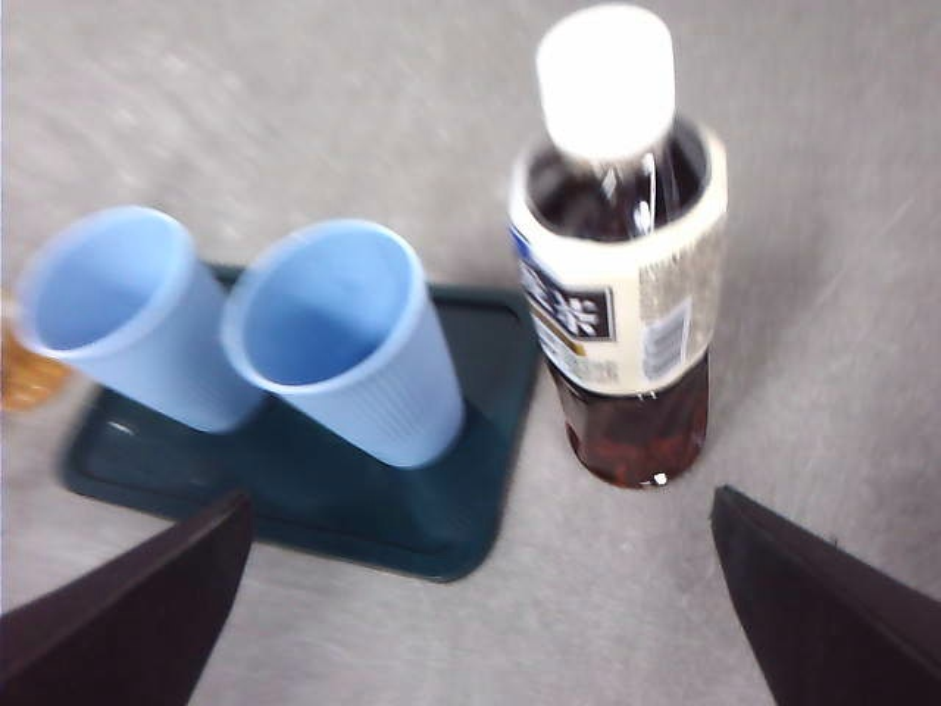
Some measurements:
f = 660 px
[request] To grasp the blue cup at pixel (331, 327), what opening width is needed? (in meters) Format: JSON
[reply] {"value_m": 0.110}
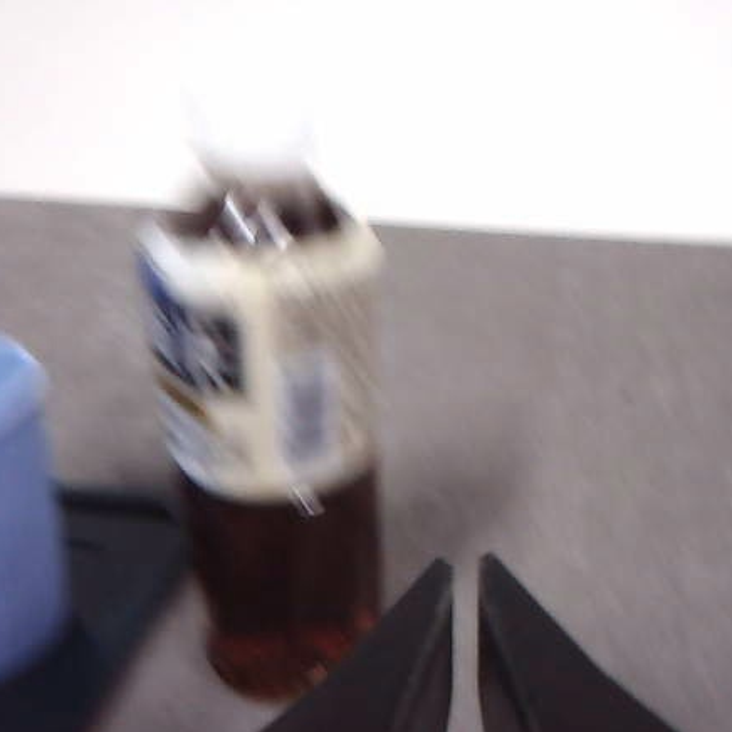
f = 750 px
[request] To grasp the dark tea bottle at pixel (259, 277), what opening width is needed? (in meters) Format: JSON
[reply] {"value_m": 0.059}
